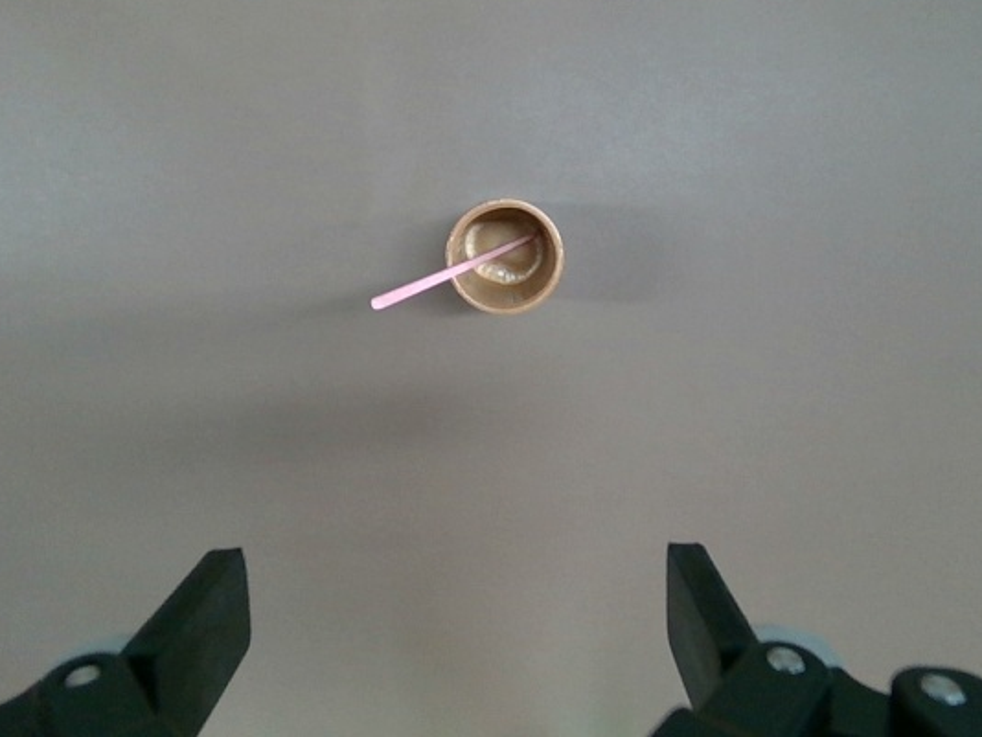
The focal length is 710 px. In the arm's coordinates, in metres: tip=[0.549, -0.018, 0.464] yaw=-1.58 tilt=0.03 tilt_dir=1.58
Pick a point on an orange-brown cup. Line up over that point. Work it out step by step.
Orange-brown cup: pixel (510, 285)
Where the gripper would land: (504, 305)
Gap right in the picture: about 0.007 m
Gap up in the picture: about 0.022 m
Picture right, in the arm's axes = (cos(yaw), sin(yaw)) = (cos(-1.58), sin(-1.58)) = (-0.009, -1.000)
Picture up, in the arm's axes = (-sin(yaw), cos(yaw)) = (1.000, -0.009)
Move = gap right * picture right + gap up * picture up = 0.007 * (-0.009, -1.000) + 0.022 * (1.000, -0.009) = (0.022, -0.007) m
Goal = tip + move = (0.549, -0.018) + (0.022, -0.007) = (0.571, -0.025) m
Distance to move = sqrt(0.022^2 + (-0.007)^2) = 0.023 m
Lined up before the move (within 0.02 m)? 0.023 >= 0.02, so no
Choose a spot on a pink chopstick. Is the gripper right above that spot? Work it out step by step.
Pink chopstick: pixel (445, 276)
Where the gripper would land: (504, 305)
Gap right in the picture: about -0.036 m
Gap up in the picture: about 0.037 m
Picture right, in the arm's axes = (cos(yaw), sin(yaw)) = (cos(-1.58), sin(-1.58)) = (-0.009, -1.000)
Picture up, in the arm's axes = (-sin(yaw), cos(yaw)) = (1.000, -0.009)
Move = gap right * picture right + gap up * picture up = -0.036 * (-0.009, -1.000) + 0.037 * (1.000, -0.009) = (0.037, 0.036) m
Goal = tip + move = (0.549, -0.018) + (0.037, 0.036) = (0.586, 0.018) m
Distance to move = sqrt(0.037^2 + 0.036^2) = 0.052 m
Lined up (within 0.02 m)? 0.052 >= 0.02, so no
